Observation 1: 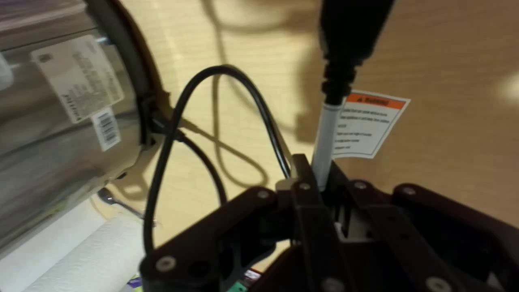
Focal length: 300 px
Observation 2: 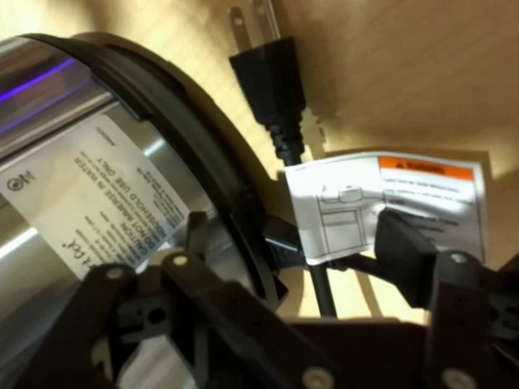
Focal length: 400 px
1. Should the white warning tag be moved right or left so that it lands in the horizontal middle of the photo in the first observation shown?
Right.
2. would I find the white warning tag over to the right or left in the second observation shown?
Right.
